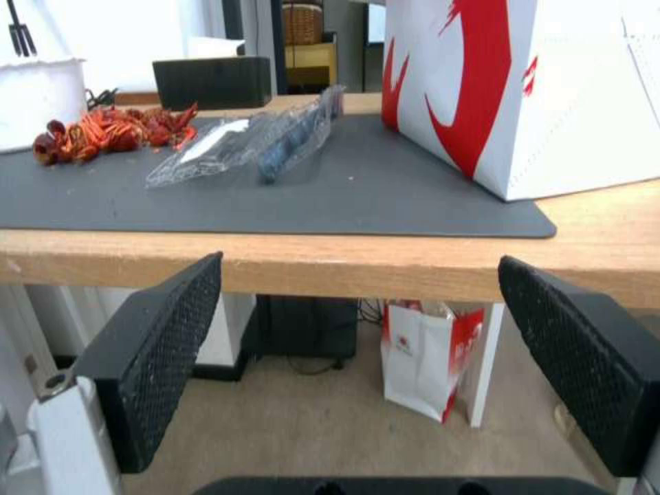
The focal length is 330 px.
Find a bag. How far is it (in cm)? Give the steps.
Position in the image: (427, 344)
Edge pixels: (382, 353), (465, 366)
Apparent size = √((465 - 382)² + (366 - 353)²) = 84 px
True size ≈ 26.1 cm
Depth = focal length · true size / apparent size = 330 · 26.1 / 84 = 102.5 cm
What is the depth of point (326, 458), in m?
1.036
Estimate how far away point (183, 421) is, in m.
1.141
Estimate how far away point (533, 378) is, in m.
1.212
